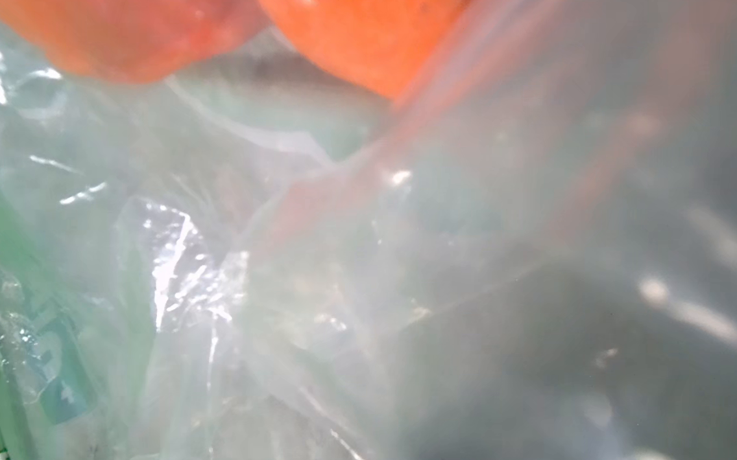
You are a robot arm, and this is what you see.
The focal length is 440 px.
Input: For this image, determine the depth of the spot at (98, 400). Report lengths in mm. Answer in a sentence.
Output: Seen from the camera, the spot at (98, 400) lies at a depth of 145mm.
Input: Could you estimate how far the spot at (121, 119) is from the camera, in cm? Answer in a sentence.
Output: From where the picture was taken, the spot at (121, 119) is about 11.8cm away.
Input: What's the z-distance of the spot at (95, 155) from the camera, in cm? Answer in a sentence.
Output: The distance from the camera to the spot at (95, 155) is 12.6cm.
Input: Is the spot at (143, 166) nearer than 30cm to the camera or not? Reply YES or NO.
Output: YES
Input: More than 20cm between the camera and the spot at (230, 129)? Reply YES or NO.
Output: NO
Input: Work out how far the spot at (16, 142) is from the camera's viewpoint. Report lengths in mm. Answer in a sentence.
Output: Seen from the camera, the spot at (16, 142) lies at a depth of 144mm.
